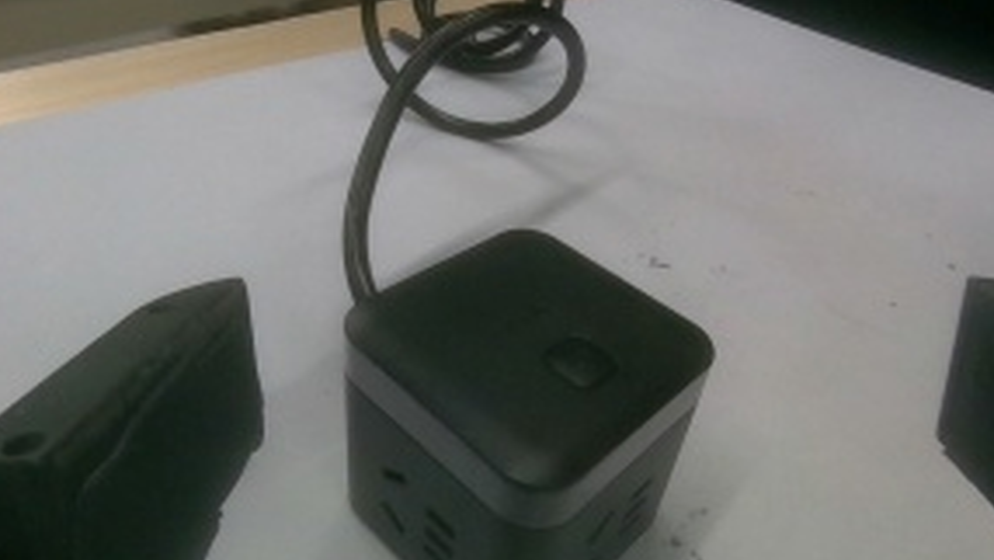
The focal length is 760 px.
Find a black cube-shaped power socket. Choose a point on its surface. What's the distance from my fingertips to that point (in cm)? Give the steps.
Where the fingertips would meet: at (586, 311), depth ≈ 11.4 cm
Black cube-shaped power socket: at (530, 370), depth ≈ 14.4 cm
Forward = object depth − fingertip depth = 14.4 − 11.4 = 3.0 cm
Right of the fingertips ≈ -0.8 cm
Down from the fingertips ≈ 1.3 cm
Distance = √(forward² + right² + down²) = √(3.0² + (-0.8)² + 1.3²) = 3.4 cm
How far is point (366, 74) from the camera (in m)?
0.377
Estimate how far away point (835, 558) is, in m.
0.186
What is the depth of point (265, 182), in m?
0.288
